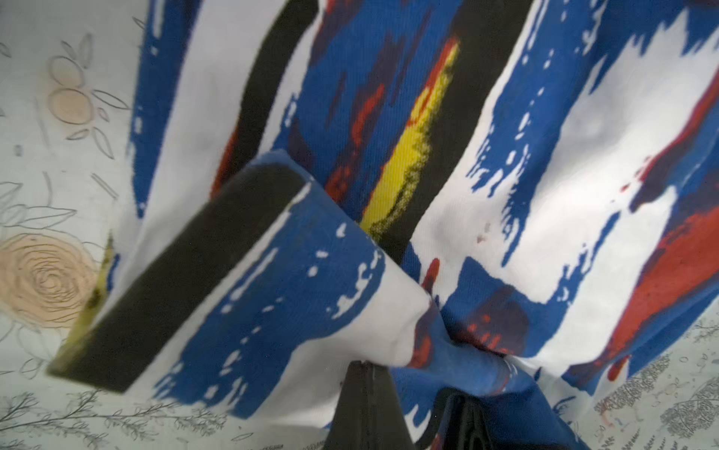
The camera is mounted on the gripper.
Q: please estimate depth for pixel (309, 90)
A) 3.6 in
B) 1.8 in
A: A
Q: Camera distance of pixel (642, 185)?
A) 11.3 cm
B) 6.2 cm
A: A
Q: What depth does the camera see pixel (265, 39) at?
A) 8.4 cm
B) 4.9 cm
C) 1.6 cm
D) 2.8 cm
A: A
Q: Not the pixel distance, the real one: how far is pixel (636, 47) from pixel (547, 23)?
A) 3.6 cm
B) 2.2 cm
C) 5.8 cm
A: A
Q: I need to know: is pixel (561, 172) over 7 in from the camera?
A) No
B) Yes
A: A
